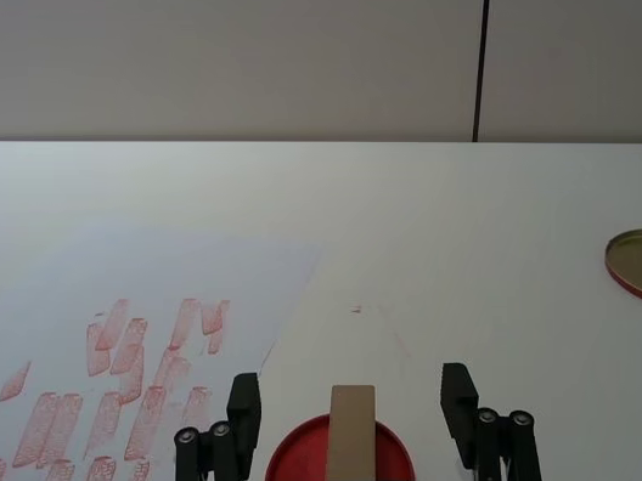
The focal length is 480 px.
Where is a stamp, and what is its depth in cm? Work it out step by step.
Location: (352, 429)
Endpoints: (328, 434), (375, 434)
Size in pixels = 375 − 328 = 47 px
Real size ≈ 1.4 cm
Distance = focal length × real size / size in pixels = 480 × 1.4 / 47 = 14.3 cm
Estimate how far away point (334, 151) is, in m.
0.439
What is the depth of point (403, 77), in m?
0.414
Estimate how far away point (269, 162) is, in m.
0.434
